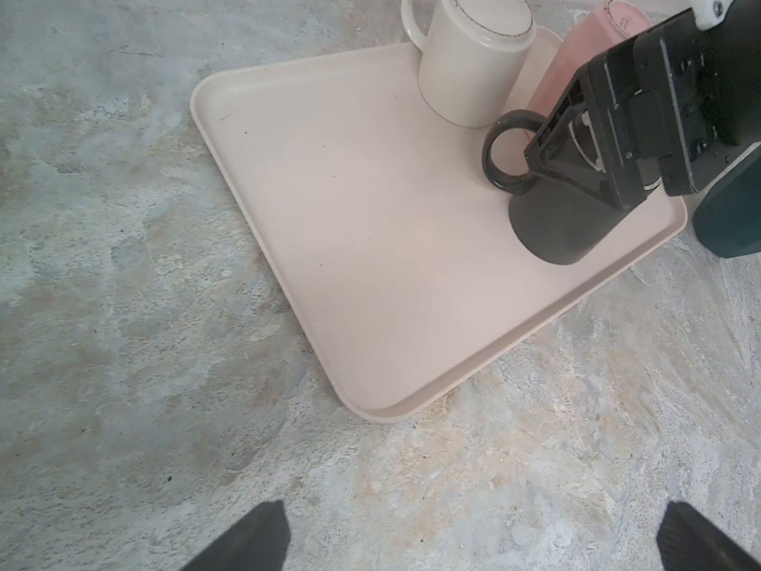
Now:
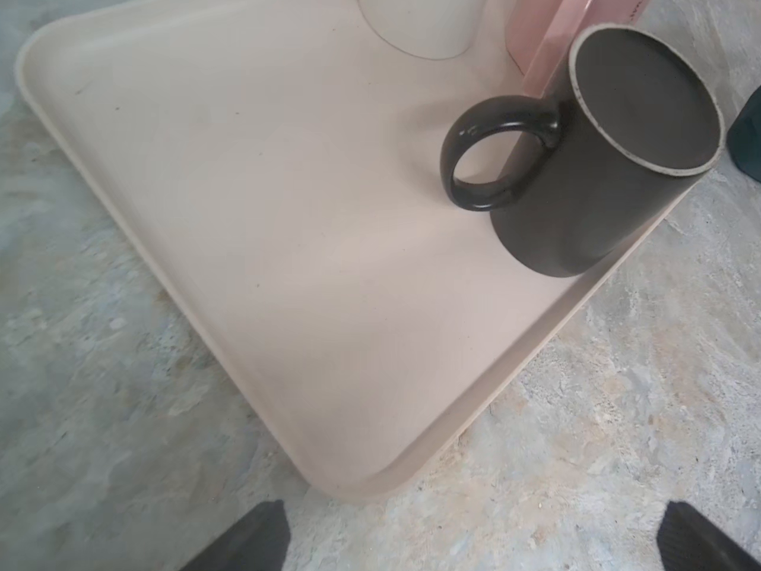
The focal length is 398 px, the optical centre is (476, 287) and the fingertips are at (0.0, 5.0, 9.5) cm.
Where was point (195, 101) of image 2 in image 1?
[297, 134]
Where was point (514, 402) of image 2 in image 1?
[492, 382]
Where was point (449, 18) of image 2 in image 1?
[481, 99]
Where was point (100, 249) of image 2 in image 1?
[221, 223]
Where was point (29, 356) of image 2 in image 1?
[170, 283]
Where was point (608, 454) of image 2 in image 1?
[559, 435]
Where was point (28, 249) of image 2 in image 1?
[177, 215]
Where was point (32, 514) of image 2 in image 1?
[158, 384]
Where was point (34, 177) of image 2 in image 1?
[187, 169]
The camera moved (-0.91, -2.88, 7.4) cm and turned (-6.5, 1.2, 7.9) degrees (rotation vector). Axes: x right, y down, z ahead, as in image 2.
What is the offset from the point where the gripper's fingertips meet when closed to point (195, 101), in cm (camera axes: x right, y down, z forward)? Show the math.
Match in image 1: (297, 134)
Lens distortion: small
With the camera's turn undone = (297, 134) rotated by (6.5, -1.2, -7.9) degrees = (254, 107)
Disparity in x = 254 − 195 = 59 px
Pixels from centre = 254 − 476 = -222 px
Depth = (focal length × move right − pixels from centre × move ahead) ÷ disparity = (398 × (-0.91) − (-222) × 7.4) ÷ 59 = (-362.18 − (-1642.8)) ÷ 59 = 1280.62 ÷ 59 = 21.7 cm
Right of the camera ≈ -15.3 cm
Down from the camera ≈ -9.5 cm
Offset = (right, down, depth) − fingertips = (-15.3, -9.5, 21.7) − (0.0, 5.0, 9.5) = (-15.3, -14.5, 12.2) cm
Is that point where the fingertips would close? no
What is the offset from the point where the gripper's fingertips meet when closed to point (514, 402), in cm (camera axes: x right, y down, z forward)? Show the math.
Match in image 1: (492, 382)
Lens distortion: small
With the camera's turn undone = (492, 382) rotated by (6.5, -1.2, -7.9) degrees = (493, 333)
Disparity in y = 333 − 402 = -69 px
Pixels from centre = 333 − 287 = 46 px
Depth = (focal length × move down − pixels from centre × move ahead) ÷ disparity = (398 × (-2.88) − 46 × 7.4) ÷ (-69) = (-1146.24 − 340.4) ÷ (-69) = -1486.64 ÷ (-69) = 21.5 cm
Right of the camera ≈ 2.1 cm
Down from the camera ≈ 5.8 cm
Offset = (right, down, depth) − fingertips = (2.1, 5.8, 21.5) − (0.0, 5.0, 9.5) = (2.1, 0.8, 12.0) cm
Is that point where the fingertips would close? no
